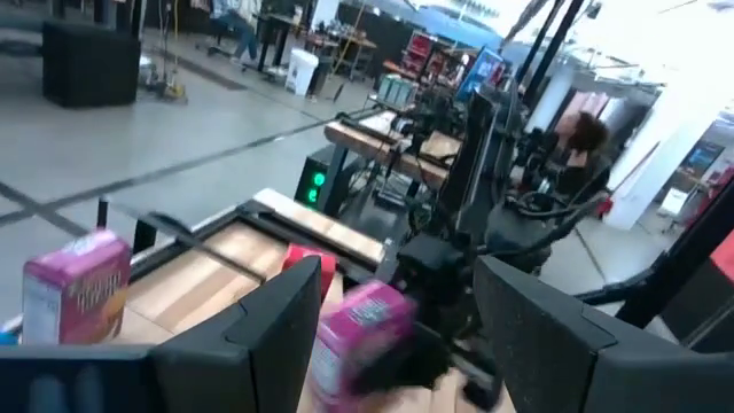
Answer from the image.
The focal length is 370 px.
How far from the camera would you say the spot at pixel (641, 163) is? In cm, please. 456.8 centimeters.
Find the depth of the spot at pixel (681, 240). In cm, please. 56.2 centimeters.
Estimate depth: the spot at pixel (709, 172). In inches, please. 177.9 inches.
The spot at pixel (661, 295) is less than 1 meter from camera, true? Yes.
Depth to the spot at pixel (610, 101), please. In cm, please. 462.9 centimeters.
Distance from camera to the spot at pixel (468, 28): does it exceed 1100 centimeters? No.
